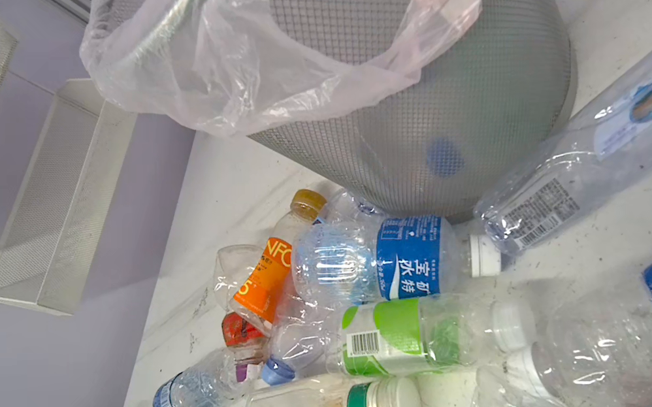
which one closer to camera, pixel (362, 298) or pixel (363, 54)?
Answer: pixel (363, 54)
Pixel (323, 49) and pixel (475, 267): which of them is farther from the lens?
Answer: pixel (475, 267)
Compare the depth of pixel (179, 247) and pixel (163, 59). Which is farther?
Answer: pixel (179, 247)
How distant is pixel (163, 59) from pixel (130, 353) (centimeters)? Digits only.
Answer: 70.9
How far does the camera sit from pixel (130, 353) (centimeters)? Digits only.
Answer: 77.7
